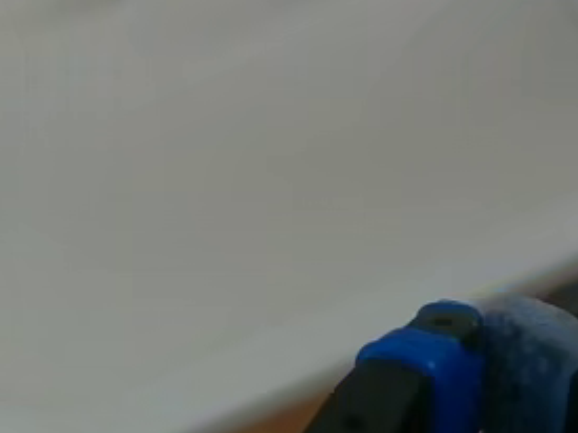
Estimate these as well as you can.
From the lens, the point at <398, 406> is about 3.8 in away.
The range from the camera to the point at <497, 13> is 12.5 in.
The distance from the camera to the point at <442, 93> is 12.0 in.
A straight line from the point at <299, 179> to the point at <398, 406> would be 8.0 in long.
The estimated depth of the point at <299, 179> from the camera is 11.6 in.
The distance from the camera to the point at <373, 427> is 3.6 in.
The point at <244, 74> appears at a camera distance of 12.4 in.
